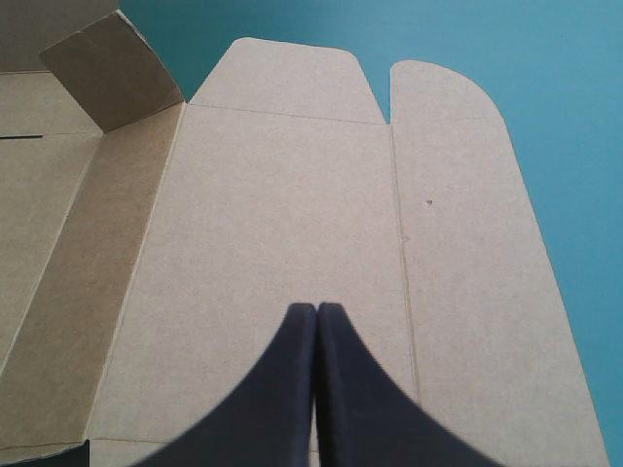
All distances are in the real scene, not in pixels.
1. Measure the point at (x=515, y=339) to the point at (x=495, y=451), straight line.
Roughly 7.1 centimetres.
2. I want to know how far the point at (x=376, y=298) is from the camera.
Roughly 33.4 centimetres.
3. how far between the point at (x=334, y=93) and the point at (x=547, y=169)
Roughly 19.9 centimetres.
4. Please report how much more distance separates the camera from the point at (x=547, y=169) than from the point at (x=495, y=451).
Roughly 11.2 centimetres.
5. What's the distance from my viewpoint to the point at (x=334, y=93)?
Roughly 46.2 centimetres.
6. Compare the depth of the point at (x=368, y=356) and the point at (x=515, y=339); which is closer to the camera?
The point at (x=368, y=356).
